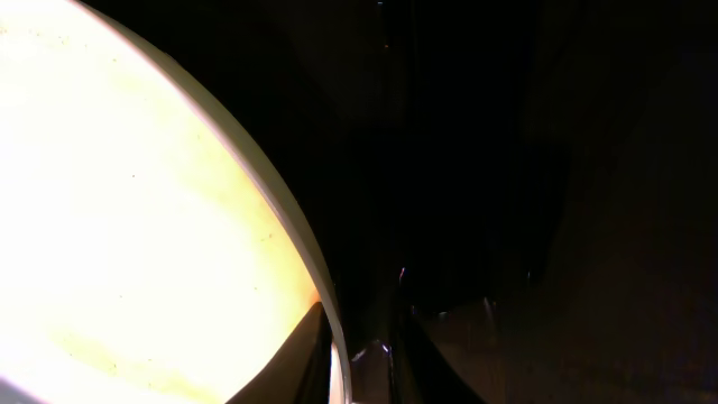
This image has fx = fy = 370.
Operator: Say the depth of the surface at (x=128, y=185).
[A] 10.2 cm
[B] 2.6 cm
[C] 5.2 cm
Robot: [A]
Operator: Any idea how far the surface at (x=206, y=367) is from the surface at (x=662, y=182)?
[A] 23.3 cm
[B] 13.4 cm
Robot: [B]
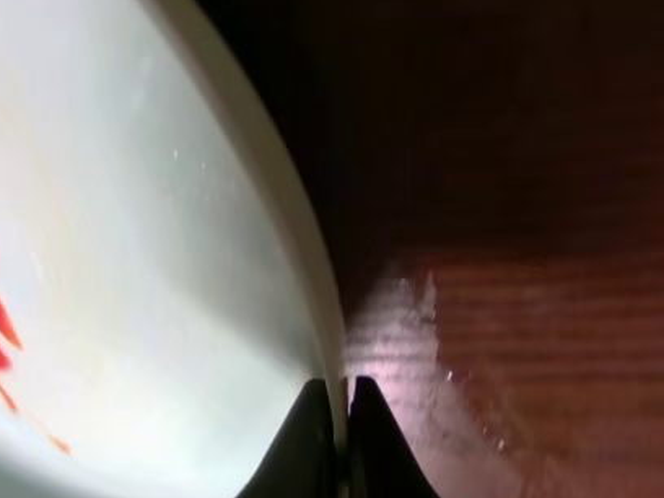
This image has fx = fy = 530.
Operator: Say the depth of the surface at (x=617, y=144).
[A] 43.4 cm
[B] 21.3 cm
[C] 88.3 cm
[D] 10.5 cm
Robot: [D]
Operator: Any idea how far the surface at (x=617, y=144) is from the surface at (x=655, y=179) (centimeters)?
Robot: 1.1 cm.
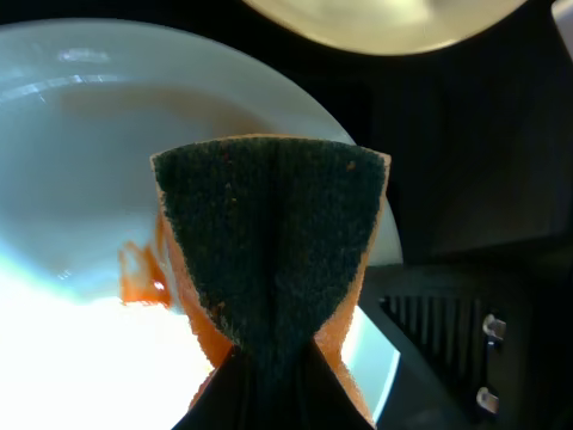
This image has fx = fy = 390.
Operator: Say the depth of the surface at (x=244, y=275).
[A] 7.8 cm
[B] 3.6 cm
[C] 36.2 cm
[D] 16.8 cm
Robot: [A]
Operator: Any idea how far the surface at (x=244, y=275) is from the surface at (x=111, y=300)?
[A] 2.2 cm
[B] 7.5 cm
[C] 4.0 cm
Robot: [B]
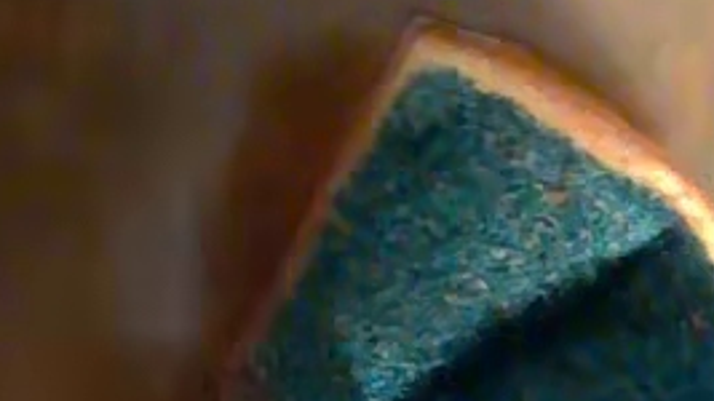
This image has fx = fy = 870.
Operator: Say the depth of the surface at (x=124, y=212).
[A] 16.1 cm
[B] 1.8 cm
[C] 7.8 cm
[D] 3.8 cm
Robot: [C]
Operator: Any idea how far the surface at (x=70, y=188) is from the surface at (x=279, y=124) (centimeters)?
Robot: 2.1 cm.
